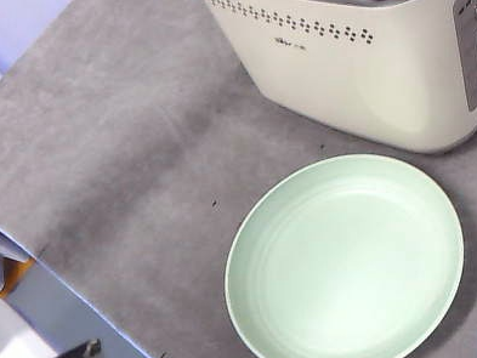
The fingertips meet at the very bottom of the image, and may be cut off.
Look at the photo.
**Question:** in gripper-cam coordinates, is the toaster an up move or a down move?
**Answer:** Up, in its own frame.

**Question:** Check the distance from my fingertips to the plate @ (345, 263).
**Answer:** About 12.7 inches.

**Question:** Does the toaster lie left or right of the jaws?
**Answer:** The toaster? right.

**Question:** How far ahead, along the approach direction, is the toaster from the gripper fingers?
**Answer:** 10.6 inches from the fingertips.

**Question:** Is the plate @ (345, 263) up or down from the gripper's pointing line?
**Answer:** It's down in the gripper's frame.

